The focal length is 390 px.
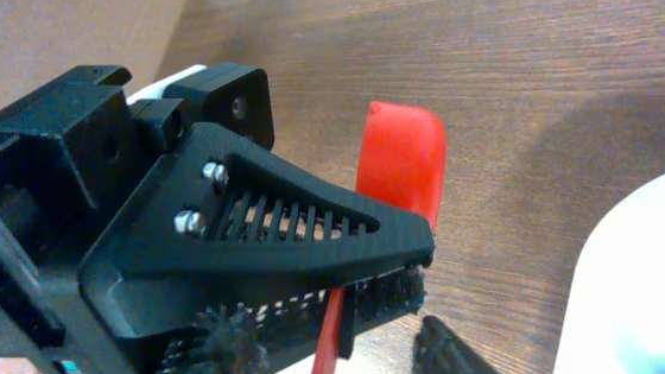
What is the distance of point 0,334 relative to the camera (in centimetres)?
8.8

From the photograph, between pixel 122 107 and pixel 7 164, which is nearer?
pixel 7 164

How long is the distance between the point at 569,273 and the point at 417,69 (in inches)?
8.52

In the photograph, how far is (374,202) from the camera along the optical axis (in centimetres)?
11.0

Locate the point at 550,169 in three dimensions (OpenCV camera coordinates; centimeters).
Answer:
(14.9, -1.2, 25.9)

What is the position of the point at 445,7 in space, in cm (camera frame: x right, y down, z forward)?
(10.7, -16.9, 36.1)

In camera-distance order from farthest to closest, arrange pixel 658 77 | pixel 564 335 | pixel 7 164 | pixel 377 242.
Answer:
pixel 658 77 → pixel 564 335 → pixel 377 242 → pixel 7 164

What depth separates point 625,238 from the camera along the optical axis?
0.160m

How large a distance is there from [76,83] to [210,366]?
80 millimetres

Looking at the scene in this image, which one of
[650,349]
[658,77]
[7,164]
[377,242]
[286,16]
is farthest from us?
[286,16]

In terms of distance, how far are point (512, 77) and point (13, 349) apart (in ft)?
1.061

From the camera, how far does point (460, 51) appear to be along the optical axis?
0.336 m

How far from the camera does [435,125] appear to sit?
0.122m

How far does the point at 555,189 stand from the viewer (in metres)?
0.253

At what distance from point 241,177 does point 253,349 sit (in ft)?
0.160

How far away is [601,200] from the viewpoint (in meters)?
0.235

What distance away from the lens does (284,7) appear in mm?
539

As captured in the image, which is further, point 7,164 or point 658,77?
point 658,77

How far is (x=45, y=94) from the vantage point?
0.094 metres

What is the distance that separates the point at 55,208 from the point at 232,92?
0.081 m

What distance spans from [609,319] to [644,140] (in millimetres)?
141

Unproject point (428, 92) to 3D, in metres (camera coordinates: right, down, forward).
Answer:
(0.085, -0.085, 0.342)
